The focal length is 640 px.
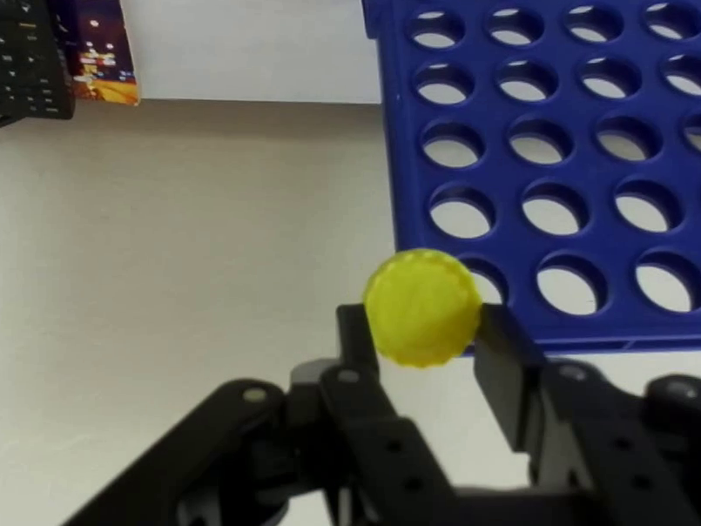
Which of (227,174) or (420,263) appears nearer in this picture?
(420,263)

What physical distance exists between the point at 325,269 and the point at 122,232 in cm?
14.7

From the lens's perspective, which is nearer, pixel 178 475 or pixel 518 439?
pixel 178 475

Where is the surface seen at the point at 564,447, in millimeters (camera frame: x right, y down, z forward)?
(35, 31, 109)

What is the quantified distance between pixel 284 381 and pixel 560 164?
23.4cm

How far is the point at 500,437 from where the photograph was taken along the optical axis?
0.426 metres

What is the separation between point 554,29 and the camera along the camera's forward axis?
0.947ft

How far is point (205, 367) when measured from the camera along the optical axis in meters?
0.411

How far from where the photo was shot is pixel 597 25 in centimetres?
30.2

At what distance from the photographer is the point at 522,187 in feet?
0.815

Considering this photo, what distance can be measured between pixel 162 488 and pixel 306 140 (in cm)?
43.7

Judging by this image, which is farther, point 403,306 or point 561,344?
point 561,344

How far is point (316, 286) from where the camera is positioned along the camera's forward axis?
0.450 m

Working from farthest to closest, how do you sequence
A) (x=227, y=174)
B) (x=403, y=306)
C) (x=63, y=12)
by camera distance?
1. (x=227, y=174)
2. (x=63, y=12)
3. (x=403, y=306)

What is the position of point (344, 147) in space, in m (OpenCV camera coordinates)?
(-0.005, -0.092, 0.510)

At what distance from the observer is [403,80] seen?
0.273 metres

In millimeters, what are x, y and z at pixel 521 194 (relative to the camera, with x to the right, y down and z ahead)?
(64, -26, 247)

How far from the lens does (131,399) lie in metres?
0.394

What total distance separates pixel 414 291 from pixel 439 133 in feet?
0.373

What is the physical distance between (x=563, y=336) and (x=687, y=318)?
0.043m

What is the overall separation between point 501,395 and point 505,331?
15 millimetres

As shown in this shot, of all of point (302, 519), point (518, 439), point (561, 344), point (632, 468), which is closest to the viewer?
point (632, 468)

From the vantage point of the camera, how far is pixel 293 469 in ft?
0.389
